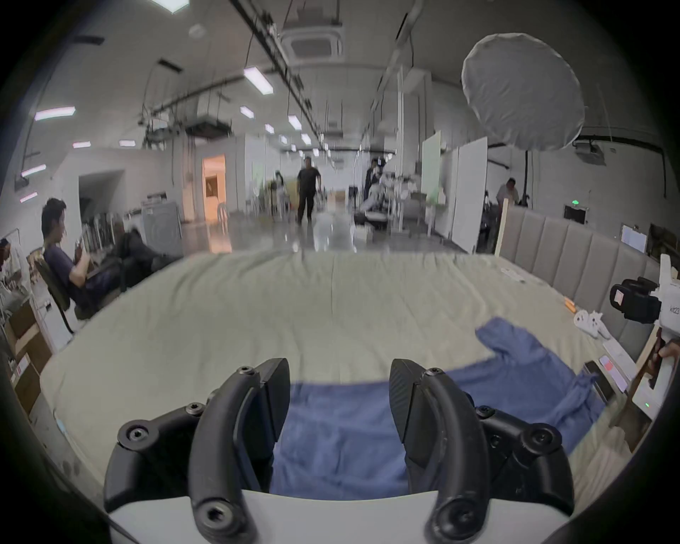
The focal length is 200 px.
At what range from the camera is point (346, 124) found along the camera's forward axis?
6.207 m

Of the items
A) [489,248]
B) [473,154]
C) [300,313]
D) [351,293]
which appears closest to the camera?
[300,313]

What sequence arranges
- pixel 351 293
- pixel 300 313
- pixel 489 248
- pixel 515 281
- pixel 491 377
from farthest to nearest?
pixel 489 248, pixel 515 281, pixel 351 293, pixel 300 313, pixel 491 377

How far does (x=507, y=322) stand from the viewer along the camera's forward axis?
462 mm

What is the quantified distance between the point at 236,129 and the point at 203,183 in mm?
2350

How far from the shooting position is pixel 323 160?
6668 millimetres

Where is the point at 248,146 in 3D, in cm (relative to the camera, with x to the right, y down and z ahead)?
(-318.6, -440.5, 564.7)

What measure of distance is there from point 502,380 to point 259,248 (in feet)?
10.794

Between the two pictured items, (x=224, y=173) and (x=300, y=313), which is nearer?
(x=300, y=313)

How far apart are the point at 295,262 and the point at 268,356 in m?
0.559

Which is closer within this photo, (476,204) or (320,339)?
(320,339)

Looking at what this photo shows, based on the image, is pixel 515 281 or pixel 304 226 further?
pixel 304 226

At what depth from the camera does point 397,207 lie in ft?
15.438

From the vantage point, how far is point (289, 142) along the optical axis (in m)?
6.400

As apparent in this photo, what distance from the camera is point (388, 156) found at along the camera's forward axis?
6.398 metres

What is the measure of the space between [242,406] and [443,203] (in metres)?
4.103

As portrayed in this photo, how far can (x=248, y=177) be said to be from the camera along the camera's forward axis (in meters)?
5.996

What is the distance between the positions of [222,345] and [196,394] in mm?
140

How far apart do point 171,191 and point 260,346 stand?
7951 millimetres

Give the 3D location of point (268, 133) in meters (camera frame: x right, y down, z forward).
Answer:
(-2.680, -5.240, 6.122)

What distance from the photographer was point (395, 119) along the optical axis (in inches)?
217.15

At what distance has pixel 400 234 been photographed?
383.2cm

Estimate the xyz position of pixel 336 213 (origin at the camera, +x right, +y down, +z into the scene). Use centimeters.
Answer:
(-10.3, -184.9, 612.7)
